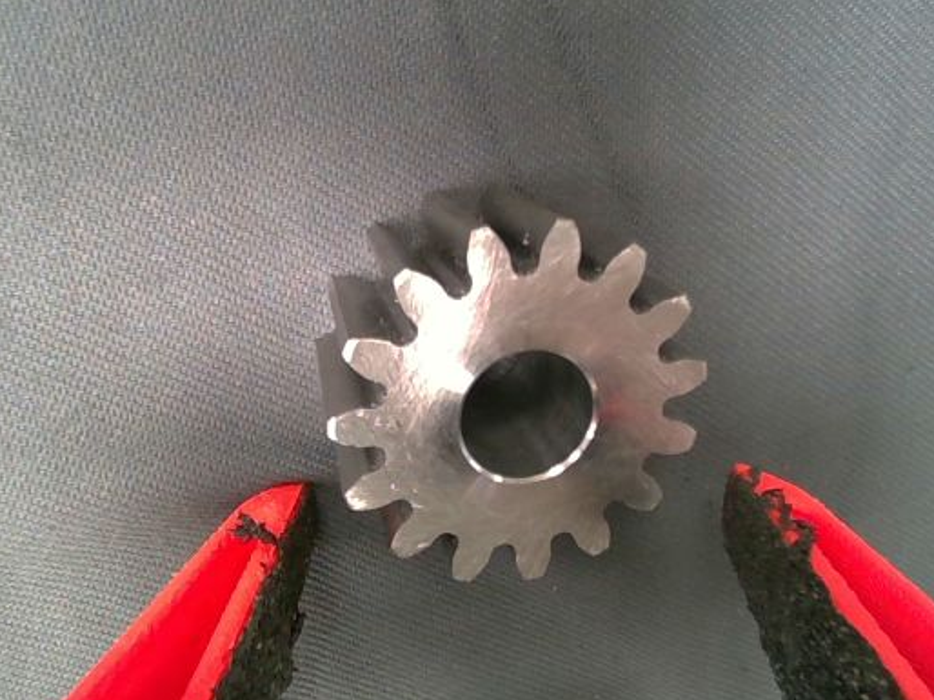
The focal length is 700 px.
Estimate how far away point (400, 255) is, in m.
0.07
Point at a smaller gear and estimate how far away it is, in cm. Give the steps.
Pixel: (542, 328)
Edge pixels: (440, 534), (571, 223)
Apparent span = sqrt((571 - 440)^2 + (534 - 223)^2) = 337 px
Actual span: about 3.8 cm
Distance from the camera = focal length * actual span / apparent span = 700 * 3.8 / 337 = 7.9 cm
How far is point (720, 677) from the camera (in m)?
0.13
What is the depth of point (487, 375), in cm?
8.1
